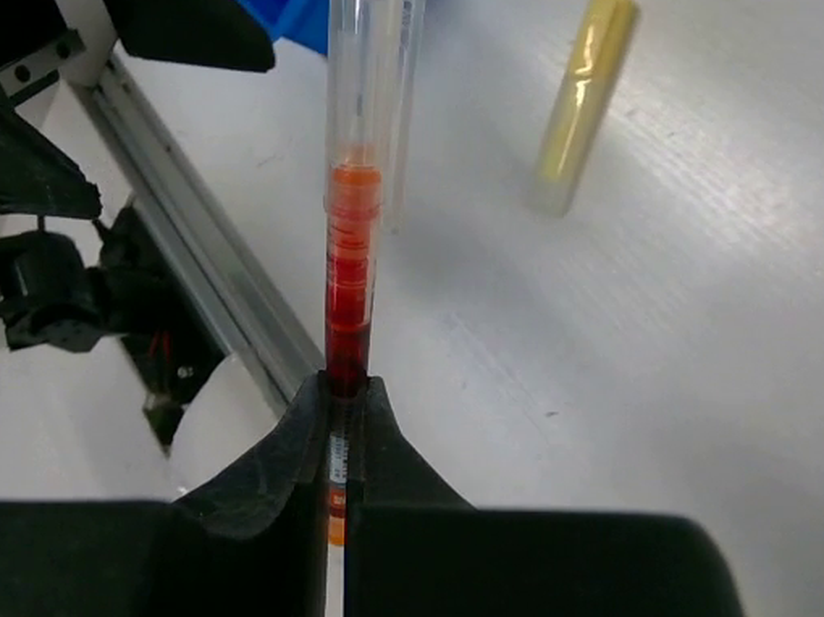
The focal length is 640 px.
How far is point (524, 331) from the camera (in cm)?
37.1
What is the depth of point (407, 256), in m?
0.422
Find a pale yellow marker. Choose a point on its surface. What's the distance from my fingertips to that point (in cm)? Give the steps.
Where the fingertips would meet: pixel (346, 388), depth ≈ 14.9 cm
Pale yellow marker: pixel (592, 70), depth ≈ 33.1 cm
Forward = object depth − fingertip depth = 33.1 − 14.9 = 18.2 cm
Right of the fingertips ≈ 12.2 cm
Down from the fingertips ≈ -14.4 cm
Straight-line distance = √(forward² + right² + down²) = √(18.2² + 12.2² + (-14.4)²) = 26.2 cm
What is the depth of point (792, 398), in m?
0.289
